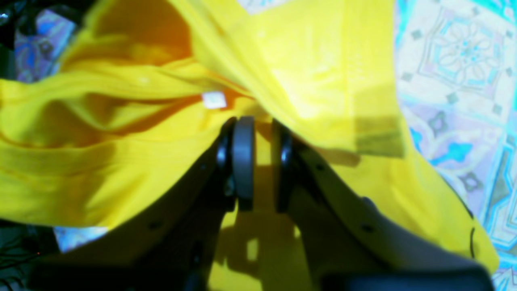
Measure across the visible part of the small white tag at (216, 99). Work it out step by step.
Real span ~ 1.5 cm
Edge pixels: (203, 101), (225, 99)
Span in the image = sqrt((225 - 203)**2 + (101 - 99)**2) = 22 px
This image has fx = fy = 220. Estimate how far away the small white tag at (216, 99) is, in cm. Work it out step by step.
Distance from the camera = focal length * real span / span in the image = 220 * 1.5 / 22 = 15.0 cm
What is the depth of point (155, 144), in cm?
14.9
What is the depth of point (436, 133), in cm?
14.8
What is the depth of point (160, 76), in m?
0.143
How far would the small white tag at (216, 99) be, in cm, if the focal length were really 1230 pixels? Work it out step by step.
Distance from the camera = focal length * real span / span in the image = 1230 * 1.5 / 22 = 83.9 cm
